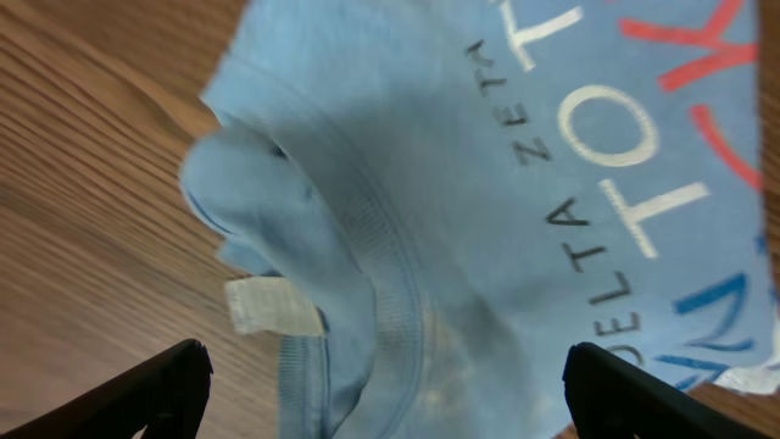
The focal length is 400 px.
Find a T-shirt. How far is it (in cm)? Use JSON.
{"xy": [478, 162], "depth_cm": 19.0}
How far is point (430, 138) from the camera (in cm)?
18.7
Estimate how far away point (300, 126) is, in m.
0.181
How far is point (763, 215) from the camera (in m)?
0.200
